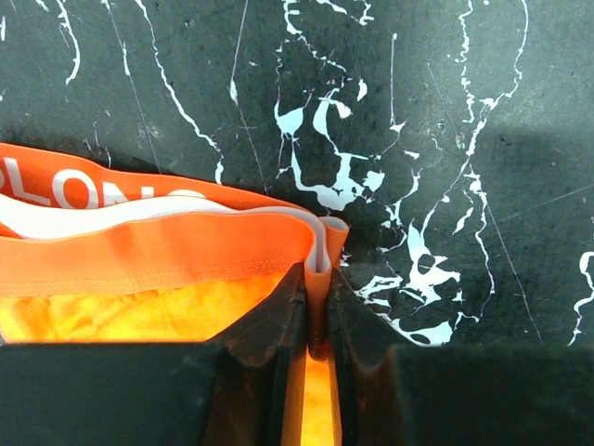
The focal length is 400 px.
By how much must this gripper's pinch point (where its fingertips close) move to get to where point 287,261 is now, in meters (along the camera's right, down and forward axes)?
(-0.011, -0.005, 0.001)

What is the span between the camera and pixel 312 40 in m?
0.114

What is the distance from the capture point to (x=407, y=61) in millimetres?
113

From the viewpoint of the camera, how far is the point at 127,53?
124mm

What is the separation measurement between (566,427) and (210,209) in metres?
0.129

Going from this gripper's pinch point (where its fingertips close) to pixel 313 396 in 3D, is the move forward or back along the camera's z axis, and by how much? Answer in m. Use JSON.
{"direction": "forward", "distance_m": 0.035}

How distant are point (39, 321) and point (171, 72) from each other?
12.5 centimetres

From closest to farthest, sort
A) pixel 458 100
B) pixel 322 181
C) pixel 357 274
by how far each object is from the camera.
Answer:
pixel 458 100
pixel 322 181
pixel 357 274

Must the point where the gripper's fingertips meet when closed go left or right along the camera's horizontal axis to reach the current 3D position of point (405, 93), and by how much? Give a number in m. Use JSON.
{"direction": "right", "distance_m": 0.025}

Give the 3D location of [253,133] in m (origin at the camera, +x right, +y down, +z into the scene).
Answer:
(-0.014, -0.029, 0.132)

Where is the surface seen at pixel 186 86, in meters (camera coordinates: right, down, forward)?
(-0.034, -0.042, 0.127)

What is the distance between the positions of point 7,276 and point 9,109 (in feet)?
0.208

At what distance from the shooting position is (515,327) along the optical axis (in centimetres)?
16.4

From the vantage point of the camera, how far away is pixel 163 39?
4.73 inches

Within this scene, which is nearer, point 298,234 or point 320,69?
point 320,69

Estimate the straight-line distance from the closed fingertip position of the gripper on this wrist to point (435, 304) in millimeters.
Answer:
54

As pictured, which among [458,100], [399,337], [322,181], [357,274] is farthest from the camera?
[357,274]

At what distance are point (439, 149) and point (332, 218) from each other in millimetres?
44

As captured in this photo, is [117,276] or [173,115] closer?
[173,115]

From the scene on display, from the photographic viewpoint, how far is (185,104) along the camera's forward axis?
130 millimetres

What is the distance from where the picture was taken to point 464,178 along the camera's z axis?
0.130 meters

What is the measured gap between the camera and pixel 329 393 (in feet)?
0.599

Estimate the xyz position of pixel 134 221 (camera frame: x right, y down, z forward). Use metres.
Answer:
(-0.058, 0.000, 0.146)

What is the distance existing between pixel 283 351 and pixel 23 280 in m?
0.134

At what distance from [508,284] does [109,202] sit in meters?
0.155

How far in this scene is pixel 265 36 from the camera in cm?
11.6
